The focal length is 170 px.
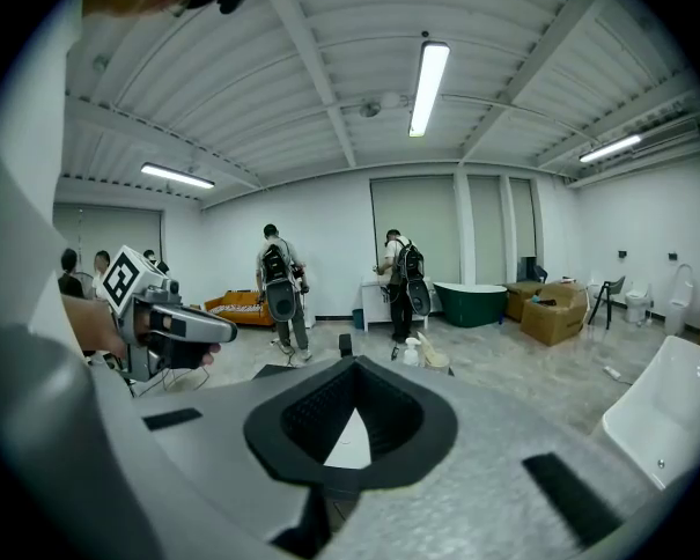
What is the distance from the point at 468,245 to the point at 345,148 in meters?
2.555

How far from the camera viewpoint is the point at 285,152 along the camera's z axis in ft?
7.188

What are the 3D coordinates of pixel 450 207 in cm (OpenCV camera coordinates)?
(184.9, -131.7, 277.8)

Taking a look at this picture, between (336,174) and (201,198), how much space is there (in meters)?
3.243

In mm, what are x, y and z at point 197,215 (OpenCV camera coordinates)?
(-3623, -1468, 3211)

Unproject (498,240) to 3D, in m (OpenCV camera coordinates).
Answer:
(2.817, -0.731, 2.660)

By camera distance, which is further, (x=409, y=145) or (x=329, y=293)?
(x=329, y=293)

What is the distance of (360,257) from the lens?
3.073 m

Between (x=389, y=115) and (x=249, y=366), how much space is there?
3.555 m

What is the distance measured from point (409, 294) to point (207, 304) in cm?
385.2

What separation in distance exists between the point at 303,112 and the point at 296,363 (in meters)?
2.930

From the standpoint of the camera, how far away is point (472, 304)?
224.1 cm

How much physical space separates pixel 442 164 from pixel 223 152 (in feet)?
11.713

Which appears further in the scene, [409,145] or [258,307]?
[258,307]

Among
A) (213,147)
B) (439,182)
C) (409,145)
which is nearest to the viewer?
(213,147)

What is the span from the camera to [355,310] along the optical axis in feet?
9.640

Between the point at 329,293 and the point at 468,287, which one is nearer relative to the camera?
the point at 468,287

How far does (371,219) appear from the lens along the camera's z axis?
294.8 centimetres

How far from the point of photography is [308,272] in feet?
10.630

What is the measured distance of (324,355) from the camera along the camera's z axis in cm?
213.6

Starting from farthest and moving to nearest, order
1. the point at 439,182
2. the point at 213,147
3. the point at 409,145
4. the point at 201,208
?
1. the point at 201,208
2. the point at 439,182
3. the point at 409,145
4. the point at 213,147

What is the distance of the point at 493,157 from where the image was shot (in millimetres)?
2101

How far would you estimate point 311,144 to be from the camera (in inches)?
82.33
